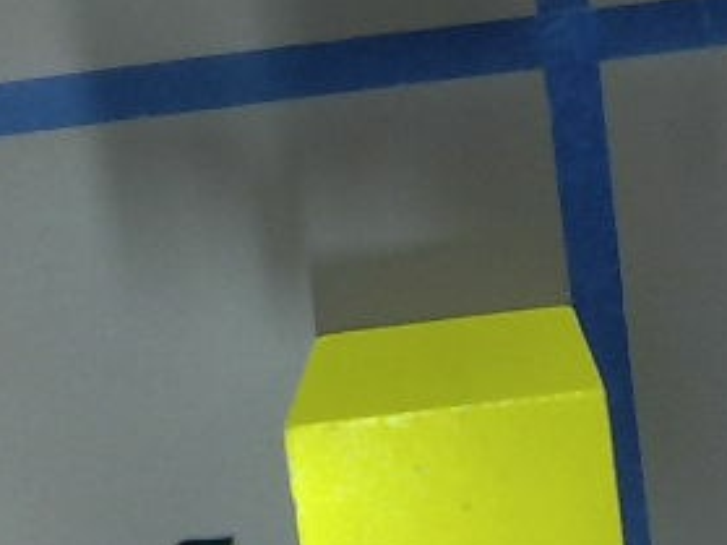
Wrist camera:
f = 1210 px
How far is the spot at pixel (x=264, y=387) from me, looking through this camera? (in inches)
approximately 9.4 inches
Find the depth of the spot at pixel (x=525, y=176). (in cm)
approximately 22.5 centimetres
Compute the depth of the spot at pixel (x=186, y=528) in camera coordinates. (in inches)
approximately 9.7 inches
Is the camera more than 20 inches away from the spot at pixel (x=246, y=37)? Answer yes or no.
no
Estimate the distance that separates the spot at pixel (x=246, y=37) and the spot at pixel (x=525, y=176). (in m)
approximately 0.058 metres
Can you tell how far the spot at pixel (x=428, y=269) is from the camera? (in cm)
approximately 23.0 centimetres
